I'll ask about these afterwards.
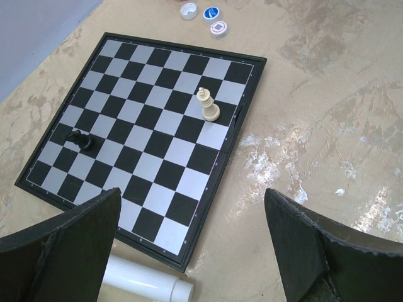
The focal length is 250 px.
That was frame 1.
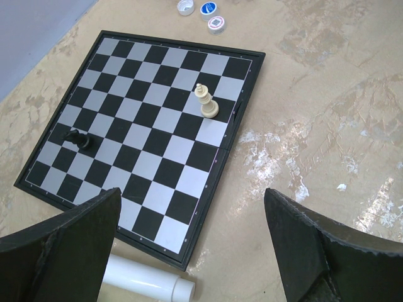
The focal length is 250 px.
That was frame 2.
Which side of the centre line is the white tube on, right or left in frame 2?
left
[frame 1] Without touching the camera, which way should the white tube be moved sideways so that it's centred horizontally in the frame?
right
